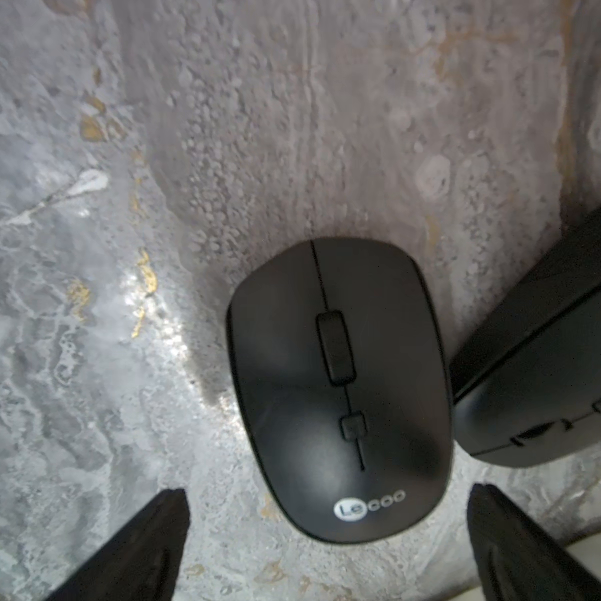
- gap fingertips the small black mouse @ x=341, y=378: 36 millimetres
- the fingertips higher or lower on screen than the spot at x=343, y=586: higher
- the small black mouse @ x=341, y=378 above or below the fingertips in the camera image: above
